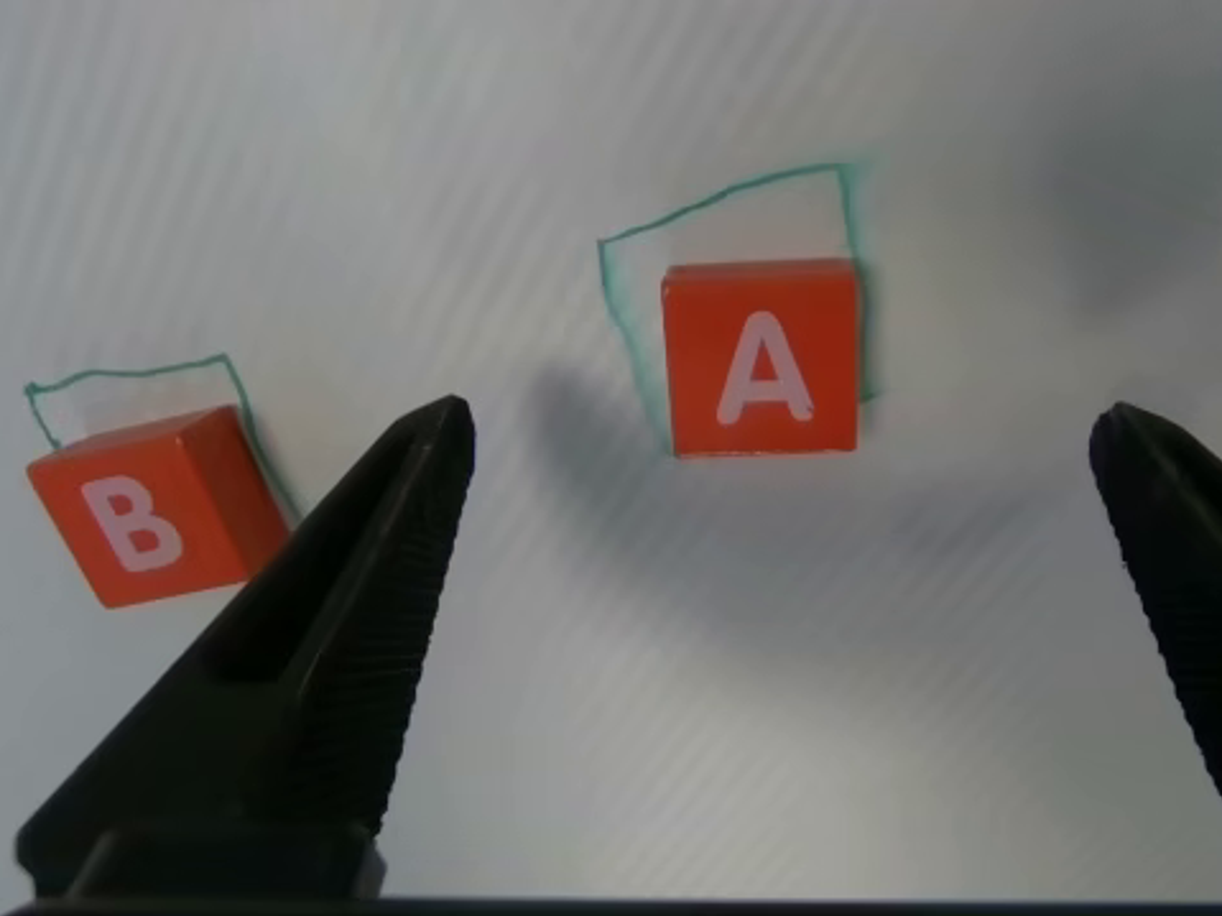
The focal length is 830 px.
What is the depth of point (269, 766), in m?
0.068
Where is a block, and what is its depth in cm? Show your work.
Pixel: (161, 511)
Edges: (71, 550), (256, 469)
Apparent size = √((256 − 71)² + (550 − 469)²) = 202 px
True size ≈ 3.3 cm
Distance = focal length × true size ÷ apparent size = 830 × 3.3 ÷ 202 = 13.6 cm
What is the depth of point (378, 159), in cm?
13.2
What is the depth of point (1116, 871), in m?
0.181
